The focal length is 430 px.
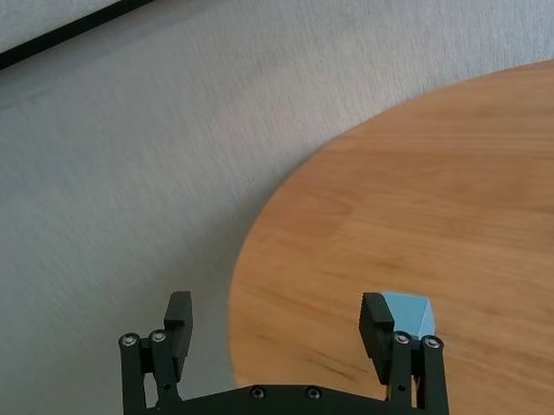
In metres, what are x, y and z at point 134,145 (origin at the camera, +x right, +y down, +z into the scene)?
(-0.162, -0.070, 0.473)

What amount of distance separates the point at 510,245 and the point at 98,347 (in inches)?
19.69

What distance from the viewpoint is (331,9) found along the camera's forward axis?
49.9 cm

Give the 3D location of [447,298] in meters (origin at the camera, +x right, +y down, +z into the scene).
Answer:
(0.120, 0.064, 0.310)

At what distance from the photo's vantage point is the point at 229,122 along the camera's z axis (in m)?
0.506

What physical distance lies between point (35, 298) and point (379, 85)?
51.3 centimetres

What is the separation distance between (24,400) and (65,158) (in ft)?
1.119

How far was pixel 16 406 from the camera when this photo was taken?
54.5cm

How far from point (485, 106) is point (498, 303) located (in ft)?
0.966

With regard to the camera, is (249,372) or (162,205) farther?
(162,205)

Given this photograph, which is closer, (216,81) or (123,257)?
(216,81)

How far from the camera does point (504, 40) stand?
619 mm

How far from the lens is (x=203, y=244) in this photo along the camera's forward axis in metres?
0.560

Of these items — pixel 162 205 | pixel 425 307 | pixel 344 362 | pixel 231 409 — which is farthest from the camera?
pixel 162 205

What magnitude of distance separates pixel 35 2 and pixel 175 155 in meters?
0.207

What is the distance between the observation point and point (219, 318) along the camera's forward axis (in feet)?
2.031

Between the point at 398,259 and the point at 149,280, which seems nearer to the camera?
the point at 398,259

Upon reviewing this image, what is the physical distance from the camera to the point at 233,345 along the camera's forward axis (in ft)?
1.113

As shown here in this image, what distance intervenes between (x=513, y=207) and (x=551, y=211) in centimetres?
2.6

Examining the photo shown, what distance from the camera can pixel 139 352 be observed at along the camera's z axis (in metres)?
0.140

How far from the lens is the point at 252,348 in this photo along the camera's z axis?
330 millimetres

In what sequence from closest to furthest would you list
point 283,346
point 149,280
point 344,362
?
1. point 344,362
2. point 283,346
3. point 149,280

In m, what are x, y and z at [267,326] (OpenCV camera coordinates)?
(-0.008, 0.095, 0.343)
